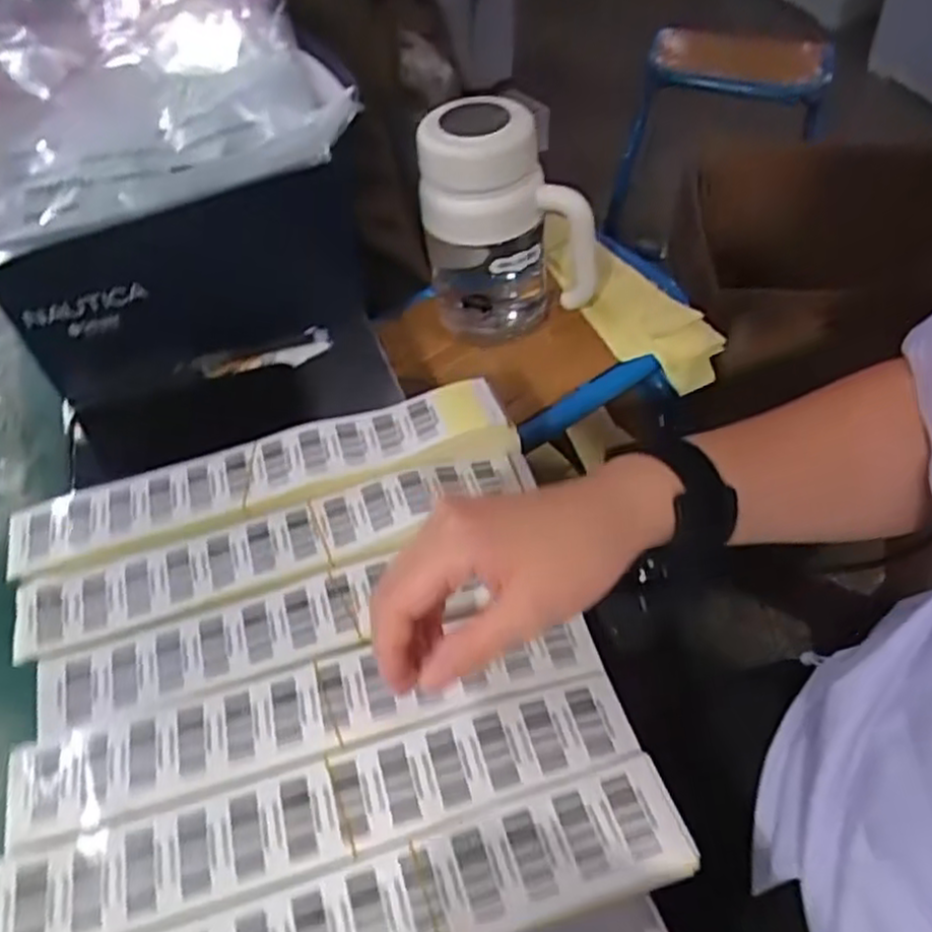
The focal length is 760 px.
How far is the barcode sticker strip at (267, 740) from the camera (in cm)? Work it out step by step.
Endpoints: (7, 797), (588, 638)
True size ≈ 33.1 cm
Size in the image = √((588 - 7)² + (797 - 638)²) = 602 px
Depth = focal length × true size / size in the image = 760 × 33.1 / 602 = 41.8 cm
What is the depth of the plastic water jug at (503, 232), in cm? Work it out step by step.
Endpoints: (506, 96), (506, 338)
True size ≈ 20.6 cm
Size in the image = 338 - 96 = 242 px
Depth = focal length × true size / size in the image = 760 × 20.6 / 242 = 64.7 cm
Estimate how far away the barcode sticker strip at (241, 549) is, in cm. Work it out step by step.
Endpoints: (13, 626), (530, 475)
True size ≈ 34.3 cm
Size in the image = √((530 - 13)² + (626 - 475)²) = 539 px
Depth = focal length × true size / size in the image = 760 × 34.3 / 539 = 48.4 cm
